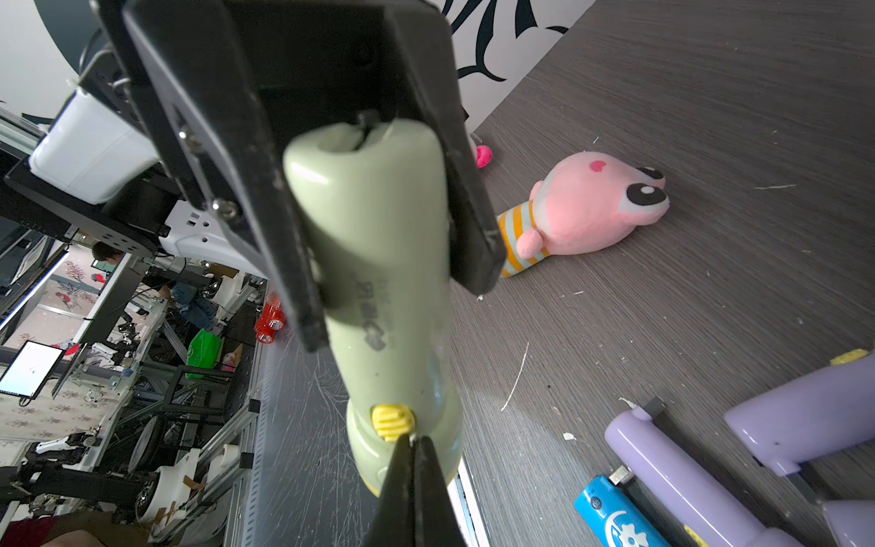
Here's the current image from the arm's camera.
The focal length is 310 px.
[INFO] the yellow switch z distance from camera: 8.7 cm
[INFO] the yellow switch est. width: 1.3 cm
